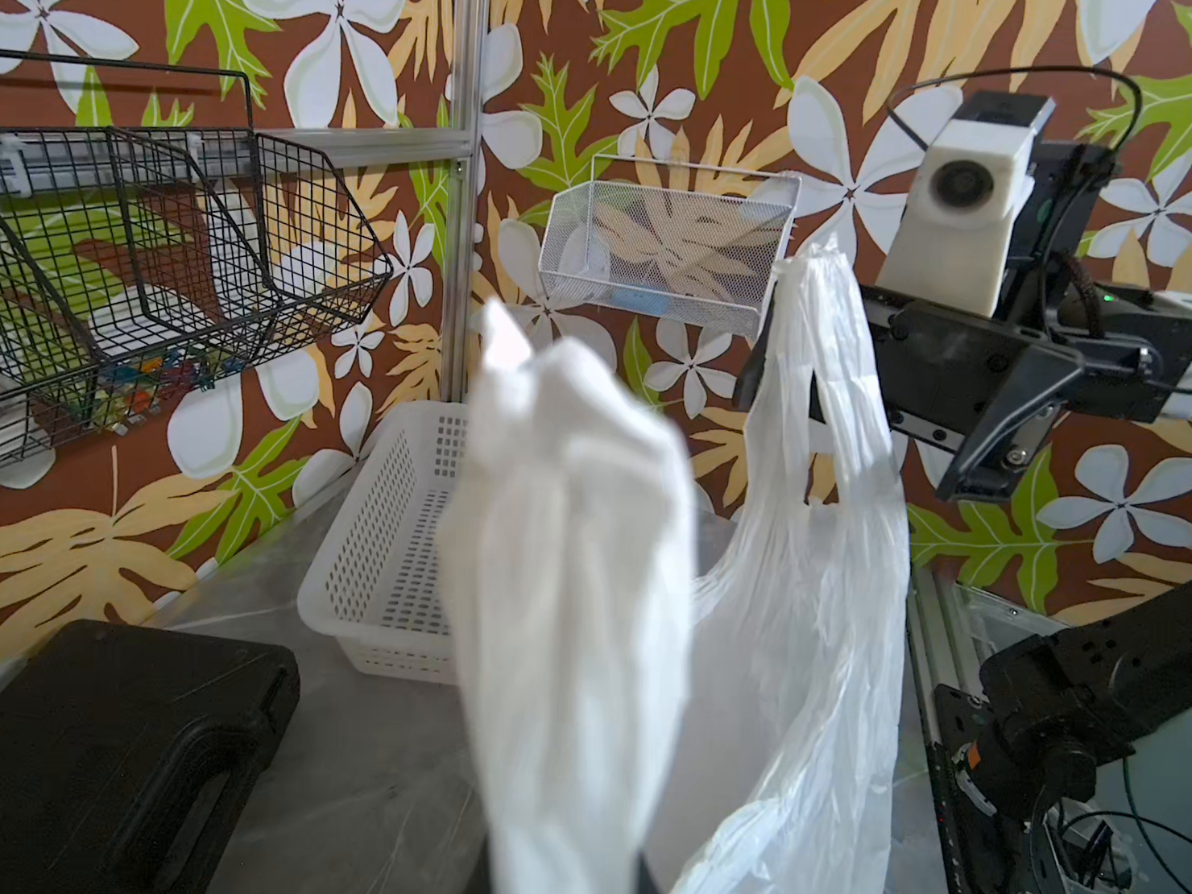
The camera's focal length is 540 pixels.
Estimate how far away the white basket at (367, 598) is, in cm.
57.4
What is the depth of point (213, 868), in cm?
34.9
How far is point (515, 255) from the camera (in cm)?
82.2
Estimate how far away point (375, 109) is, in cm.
61.4
